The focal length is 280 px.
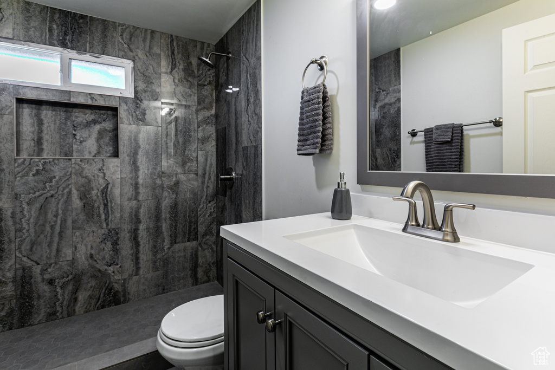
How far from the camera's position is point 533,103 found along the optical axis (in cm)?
69

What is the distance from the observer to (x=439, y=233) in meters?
0.77

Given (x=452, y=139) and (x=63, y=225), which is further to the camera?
(x=63, y=225)

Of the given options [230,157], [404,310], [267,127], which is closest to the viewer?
[404,310]

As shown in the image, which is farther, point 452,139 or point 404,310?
point 452,139

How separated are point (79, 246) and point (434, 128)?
242cm

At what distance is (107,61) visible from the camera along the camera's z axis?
7.02ft

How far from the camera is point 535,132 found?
2.25 feet

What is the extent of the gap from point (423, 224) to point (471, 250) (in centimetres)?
16

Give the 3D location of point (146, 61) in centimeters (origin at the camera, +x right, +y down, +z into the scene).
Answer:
(-108, -101, 228)

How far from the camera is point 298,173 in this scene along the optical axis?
59.4 inches

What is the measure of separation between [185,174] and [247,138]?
81 cm

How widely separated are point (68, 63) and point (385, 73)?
7.25ft

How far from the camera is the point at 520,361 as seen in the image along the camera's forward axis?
0.28 meters

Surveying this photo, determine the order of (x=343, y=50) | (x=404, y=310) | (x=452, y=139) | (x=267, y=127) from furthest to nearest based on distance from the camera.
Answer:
(x=267, y=127)
(x=343, y=50)
(x=452, y=139)
(x=404, y=310)

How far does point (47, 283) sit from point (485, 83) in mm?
2731

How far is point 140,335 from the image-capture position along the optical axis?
1.83 metres

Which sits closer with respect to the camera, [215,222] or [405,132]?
[405,132]

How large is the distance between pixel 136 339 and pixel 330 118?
1.80m

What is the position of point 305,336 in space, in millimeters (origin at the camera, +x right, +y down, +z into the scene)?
(59, 321, 588)

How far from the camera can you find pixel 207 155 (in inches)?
103

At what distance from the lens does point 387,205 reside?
3.30 ft

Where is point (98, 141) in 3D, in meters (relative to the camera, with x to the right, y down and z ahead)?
(-1.41, -0.34, 2.19)
